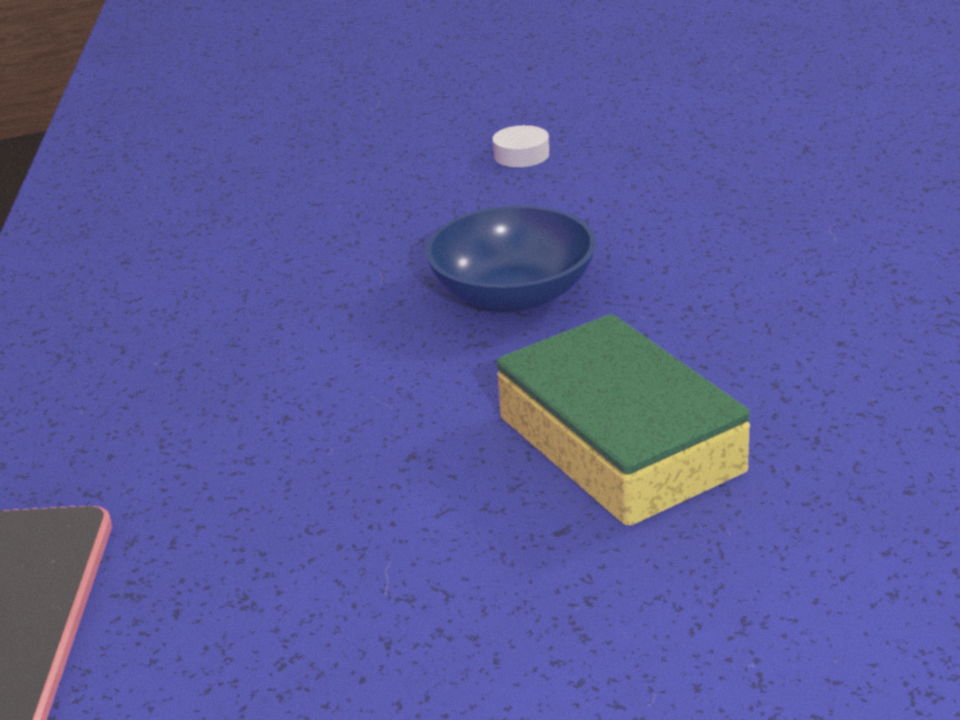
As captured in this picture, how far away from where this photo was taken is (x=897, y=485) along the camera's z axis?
2.049 feet

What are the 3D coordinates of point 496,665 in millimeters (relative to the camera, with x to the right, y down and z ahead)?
(6, 115, 552)

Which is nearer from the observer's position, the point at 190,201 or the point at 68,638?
the point at 68,638

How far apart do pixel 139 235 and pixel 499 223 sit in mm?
223

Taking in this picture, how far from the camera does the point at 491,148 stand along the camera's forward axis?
0.94 meters

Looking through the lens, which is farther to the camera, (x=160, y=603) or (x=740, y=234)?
(x=740, y=234)

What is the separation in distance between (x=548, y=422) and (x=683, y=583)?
0.327 feet

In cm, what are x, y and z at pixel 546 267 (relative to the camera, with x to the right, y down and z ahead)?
(3.6, -5.0, 79.6)

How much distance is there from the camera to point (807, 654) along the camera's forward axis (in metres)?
0.55

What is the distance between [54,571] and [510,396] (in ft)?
0.69

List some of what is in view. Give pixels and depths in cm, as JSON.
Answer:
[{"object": "bowl", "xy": [511, 255], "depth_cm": 80.6}]

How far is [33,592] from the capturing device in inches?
23.35

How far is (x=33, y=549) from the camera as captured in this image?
0.62m

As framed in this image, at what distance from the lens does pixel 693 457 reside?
61.4cm

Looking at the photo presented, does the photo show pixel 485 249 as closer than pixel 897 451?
No

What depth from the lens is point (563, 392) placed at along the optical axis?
64.2 centimetres

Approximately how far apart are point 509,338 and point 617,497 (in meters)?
0.16

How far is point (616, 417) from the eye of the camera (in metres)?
0.62
